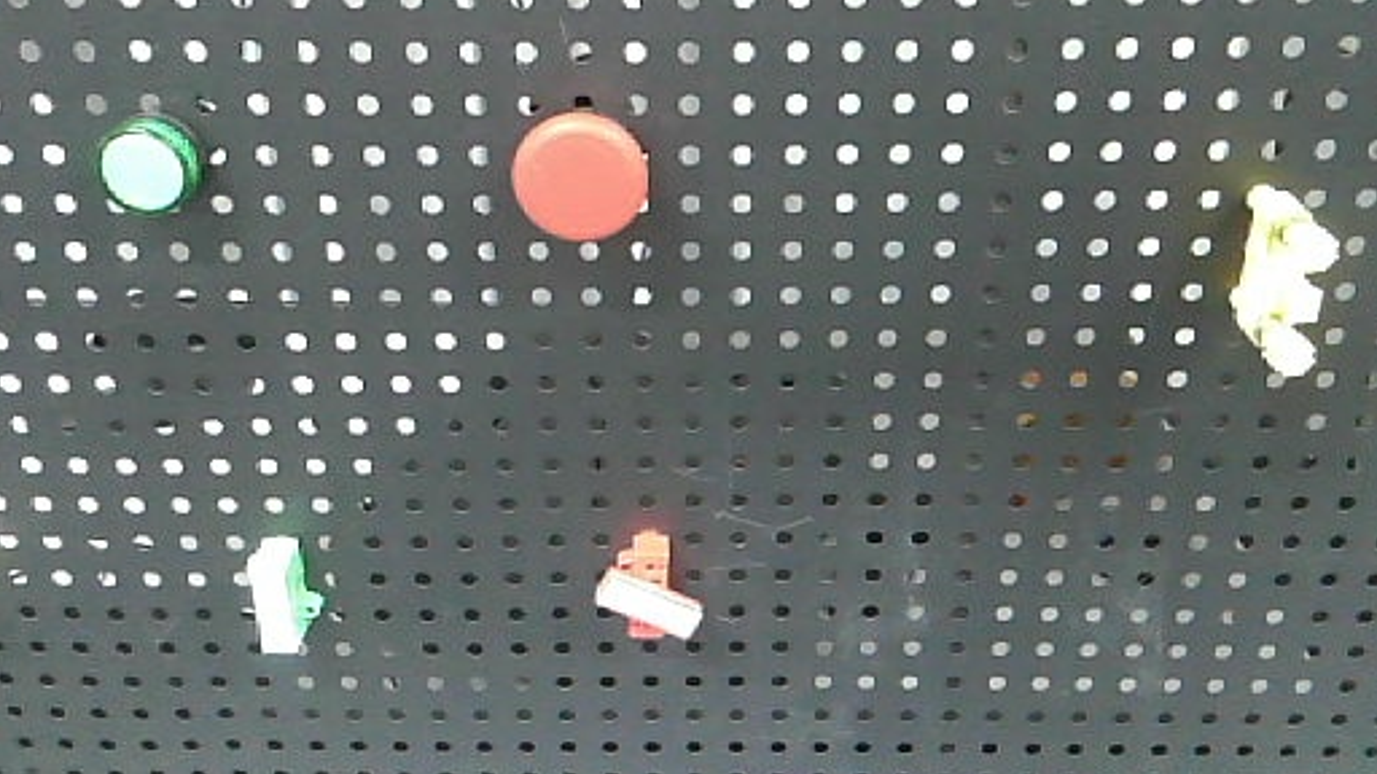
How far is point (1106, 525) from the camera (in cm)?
45.6
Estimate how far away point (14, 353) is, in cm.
43.0
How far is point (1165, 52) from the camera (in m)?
0.385
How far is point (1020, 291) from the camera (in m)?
0.416
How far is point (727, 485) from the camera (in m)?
0.451
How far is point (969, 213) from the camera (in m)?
0.405
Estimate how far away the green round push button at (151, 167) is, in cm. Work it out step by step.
Edges: (129, 210), (173, 124)
True size ≈ 2.9 cm
Size in pixels = sqrt((173 - 129)^2 + (210 - 124)^2) = 97 px
Focal length ≈ 1320 px
Depth = focal length * true size / size in pixels = 1320 * 2.9 / 97 = 39.5 cm
